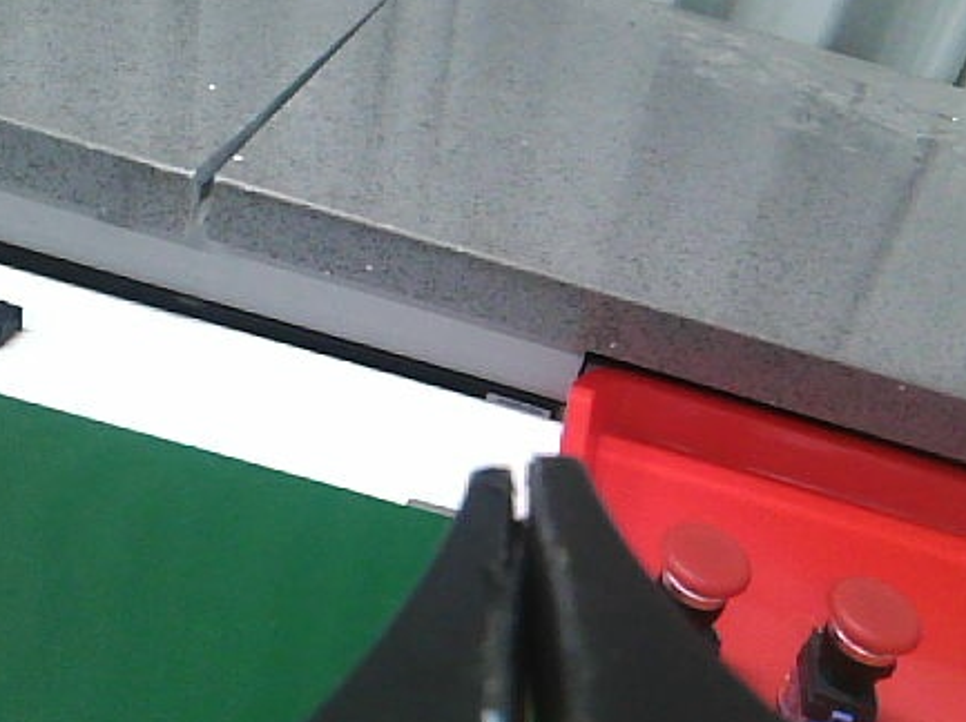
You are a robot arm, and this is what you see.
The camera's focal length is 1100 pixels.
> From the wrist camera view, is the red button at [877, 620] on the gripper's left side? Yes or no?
No.
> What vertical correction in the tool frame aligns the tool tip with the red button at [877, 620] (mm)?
It's 215 mm down.
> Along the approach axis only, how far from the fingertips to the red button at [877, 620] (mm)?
Roughly 255 mm.
